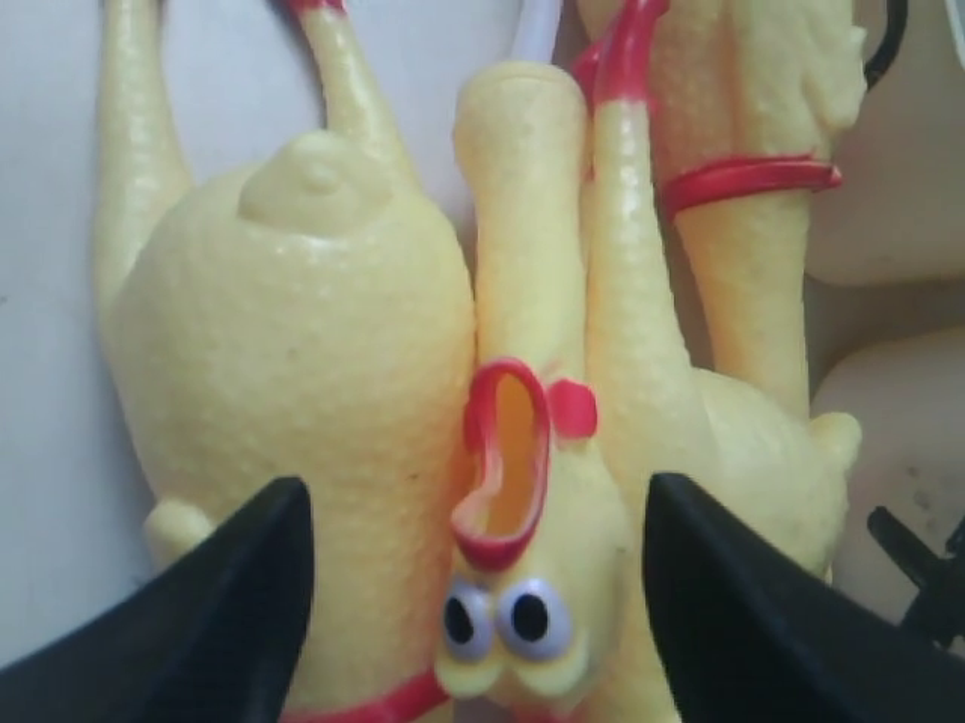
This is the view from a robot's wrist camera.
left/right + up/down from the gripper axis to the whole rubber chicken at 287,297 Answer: 1.3 in left, then 1.2 in up.
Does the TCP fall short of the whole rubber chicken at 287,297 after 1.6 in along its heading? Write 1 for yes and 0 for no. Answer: 0
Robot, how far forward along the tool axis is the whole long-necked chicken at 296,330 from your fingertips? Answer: 0.9 in.
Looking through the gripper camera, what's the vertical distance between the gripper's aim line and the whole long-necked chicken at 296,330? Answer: 1.0 in up.
